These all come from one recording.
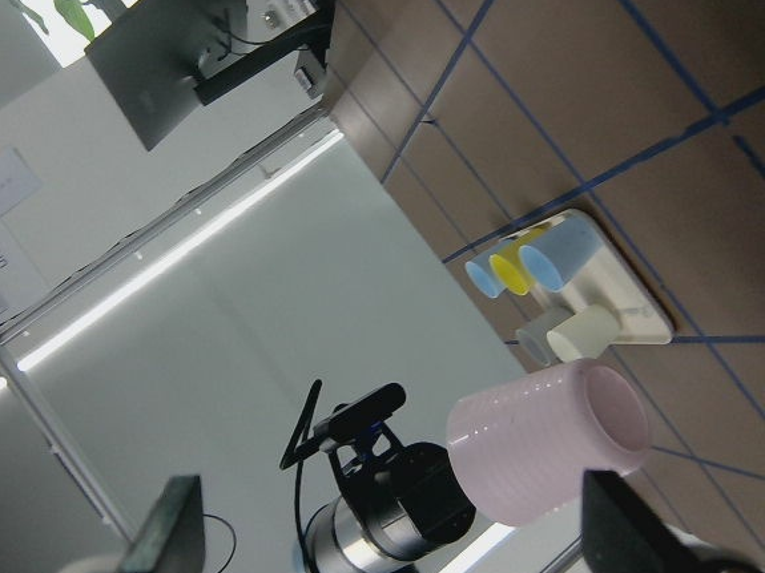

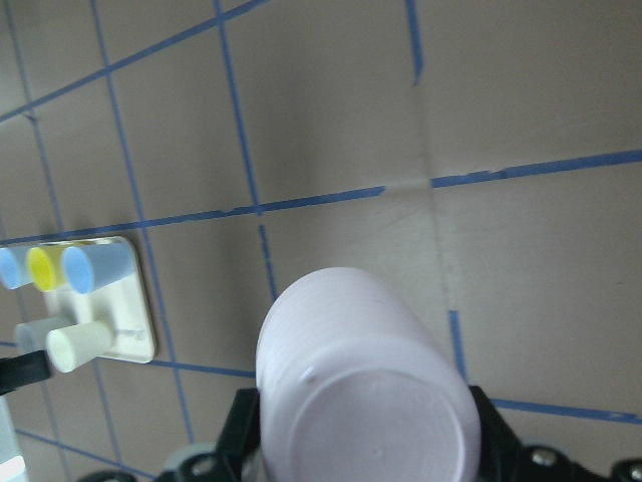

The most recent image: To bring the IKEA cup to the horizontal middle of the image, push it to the right.
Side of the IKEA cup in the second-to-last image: right.
